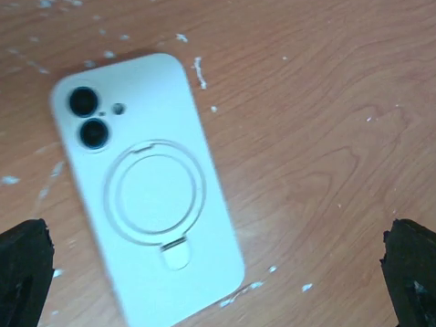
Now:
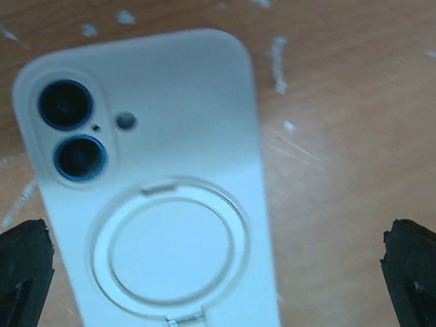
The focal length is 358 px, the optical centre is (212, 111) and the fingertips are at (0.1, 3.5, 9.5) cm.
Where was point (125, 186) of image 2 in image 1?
[123, 149]
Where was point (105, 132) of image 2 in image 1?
[107, 116]
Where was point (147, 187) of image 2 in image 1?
[137, 149]
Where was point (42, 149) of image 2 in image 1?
[71, 130]
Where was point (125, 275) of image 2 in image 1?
[129, 213]
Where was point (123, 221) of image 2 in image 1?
[124, 173]
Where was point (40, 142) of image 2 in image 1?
[69, 126]
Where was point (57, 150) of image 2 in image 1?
[80, 129]
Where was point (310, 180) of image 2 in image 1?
[233, 141]
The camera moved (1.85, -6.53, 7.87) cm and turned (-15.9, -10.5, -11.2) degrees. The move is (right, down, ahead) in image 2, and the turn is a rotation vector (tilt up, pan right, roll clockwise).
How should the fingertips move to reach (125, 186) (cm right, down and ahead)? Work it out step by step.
Match in image 1: (123, 149)
Lens distortion: small
Without the rotation = (123, 149) rotated by (15.9, 10.5, 11.2) degrees = (194, 38)
Disparity in y = 38 - 186 = -148 px
Pixels from centre = 38 - 111 = -73 px
Depth = (focal length × move down - pixels from centre × move ahead) / disparity = (358 × (-6.53) - (-73) × 7.87) / (-148) = (-2337.74 - (-574.51)) / (-148) = -1763.23 / (-148) = 11.9 cm
Right of the camera = (x - centre x) × depth / focal length = (125 - 212) × 11.9 / 358 = -2.9 cm
Down from the camera = (y - centre y) × depth / focal length = (186 - 111) × 11.9 / 358 = 2.5 cm
Offset = (right, down, depth) - fingertips = (-2.9, 2.5, 11.9) - (0.1, 3.5, 9.5) = (-3.0, -1.0, 2.4) cm
Between the fingers? no
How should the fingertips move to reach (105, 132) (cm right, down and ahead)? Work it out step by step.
Match in image 1: (107, 116)
Lens distortion: small
Without the rotation = (107, 116) rotated by (15.9, 10.5, 11.2) degrees = (183, 2)
Disparity in y = 2 - 132 = -130 px
Pixels from centre = 2 - 111 = -109 px
Depth = (focal length × move down - pixels from centre × move ahead) / disparity = (358 × (-6.53) - (-109) × 7.87) / (-130) = (-2337.74 - (-857.83)) / (-130) = -1479.91 / (-130) = 11.4 cm
Right of the camera = (x - centre x) × depth / focal length = (105 - 212) × 11.4 / 358 = -3.4 cm
Down from the camera = (y - centre y) × depth / focal length = (132 - 111) × 11.4 / 358 = 0.7 cm
Offset = (right, down, depth) - fingertips = (-3.4, 0.7, 11.4) - (0.1, 3.5, 9.5) = (-3.5, -2.8, 1.9) cm
Between the fingers? no
